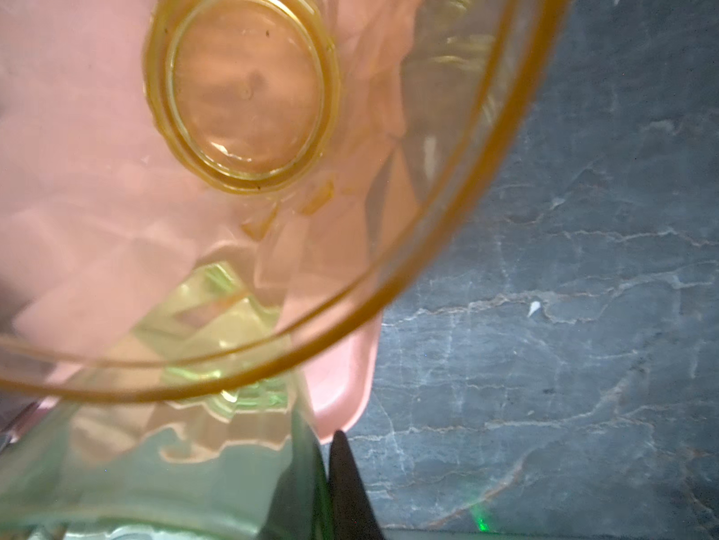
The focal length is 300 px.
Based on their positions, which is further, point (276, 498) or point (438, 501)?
point (438, 501)

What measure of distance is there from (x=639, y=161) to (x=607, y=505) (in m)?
0.20

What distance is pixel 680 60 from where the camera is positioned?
0.12 meters

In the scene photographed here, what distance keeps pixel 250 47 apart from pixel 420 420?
0.573 feet

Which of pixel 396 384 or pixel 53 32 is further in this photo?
pixel 396 384

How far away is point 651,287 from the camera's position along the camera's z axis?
6.22 inches

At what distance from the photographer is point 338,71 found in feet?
0.34

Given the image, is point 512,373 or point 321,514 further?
point 512,373

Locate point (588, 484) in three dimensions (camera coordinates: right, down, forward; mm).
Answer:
(137, 122, 203)

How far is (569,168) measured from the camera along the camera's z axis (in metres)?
0.13

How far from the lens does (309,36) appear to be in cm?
9.8

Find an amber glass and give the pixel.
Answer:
(246, 93)

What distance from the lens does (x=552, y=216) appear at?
138mm

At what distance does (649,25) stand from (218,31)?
0.15m

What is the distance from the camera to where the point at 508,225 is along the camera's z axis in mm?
137

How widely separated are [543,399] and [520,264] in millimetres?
78

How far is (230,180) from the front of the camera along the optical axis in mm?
109

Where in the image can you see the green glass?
(144, 467)

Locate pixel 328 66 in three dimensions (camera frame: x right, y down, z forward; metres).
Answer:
(-0.011, -0.065, 0.102)
